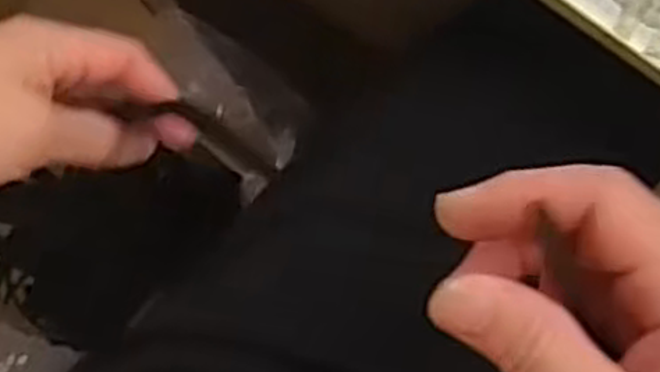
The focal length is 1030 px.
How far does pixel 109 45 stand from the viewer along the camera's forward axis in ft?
1.46

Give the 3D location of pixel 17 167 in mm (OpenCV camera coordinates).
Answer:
(-114, -7, 413)

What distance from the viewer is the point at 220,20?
53.64 inches

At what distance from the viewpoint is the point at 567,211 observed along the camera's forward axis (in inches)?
10.07

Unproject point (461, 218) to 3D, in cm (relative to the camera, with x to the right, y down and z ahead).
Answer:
(3.4, 0.8, 26.9)

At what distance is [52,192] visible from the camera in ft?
3.60

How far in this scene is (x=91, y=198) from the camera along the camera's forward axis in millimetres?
1110

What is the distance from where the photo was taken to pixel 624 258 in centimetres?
24.6

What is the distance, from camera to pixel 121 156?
1.471ft

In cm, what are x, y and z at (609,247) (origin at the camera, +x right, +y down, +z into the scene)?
(6.9, 1.5, 24.8)

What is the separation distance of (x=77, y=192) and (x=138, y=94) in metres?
0.67

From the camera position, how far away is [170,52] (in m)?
0.68

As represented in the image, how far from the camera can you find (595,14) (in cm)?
40.2
